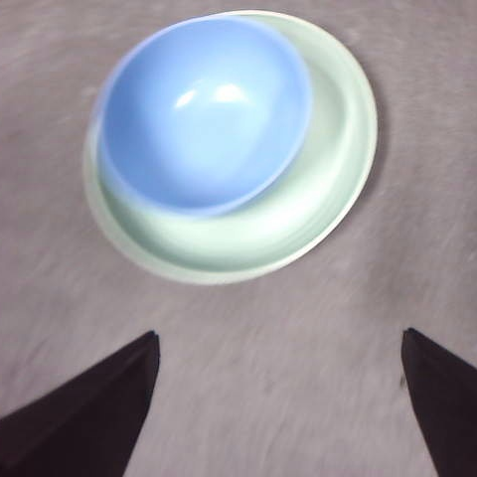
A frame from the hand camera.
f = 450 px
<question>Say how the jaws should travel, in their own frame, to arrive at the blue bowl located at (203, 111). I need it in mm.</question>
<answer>Left: 60 mm / up: 37 mm / forward: 256 mm</answer>
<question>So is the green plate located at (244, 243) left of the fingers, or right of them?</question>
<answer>Left</answer>
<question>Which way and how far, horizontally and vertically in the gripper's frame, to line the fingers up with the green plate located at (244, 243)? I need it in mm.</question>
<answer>Left: 25 mm / down: 44 mm</answer>
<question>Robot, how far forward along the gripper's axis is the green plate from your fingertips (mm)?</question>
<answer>183 mm</answer>
